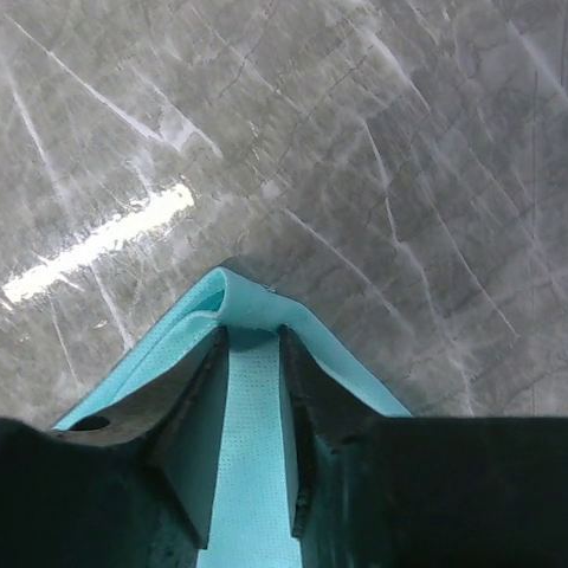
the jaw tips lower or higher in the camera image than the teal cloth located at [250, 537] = higher
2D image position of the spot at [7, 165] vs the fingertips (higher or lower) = higher
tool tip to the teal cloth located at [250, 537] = 8.7 cm
